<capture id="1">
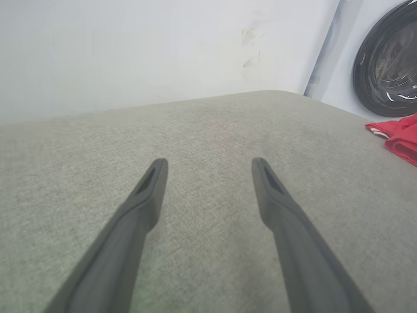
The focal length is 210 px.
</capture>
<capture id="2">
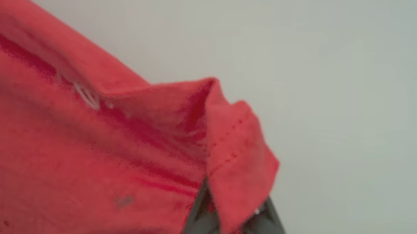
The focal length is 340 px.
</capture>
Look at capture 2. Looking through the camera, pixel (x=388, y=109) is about 265mm away.
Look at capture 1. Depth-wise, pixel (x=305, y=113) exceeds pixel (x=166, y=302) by 293mm.
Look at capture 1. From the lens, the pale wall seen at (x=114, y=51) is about 439mm away.
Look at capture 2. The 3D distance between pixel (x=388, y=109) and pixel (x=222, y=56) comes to 139mm.
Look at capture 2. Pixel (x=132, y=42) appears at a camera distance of 296mm.
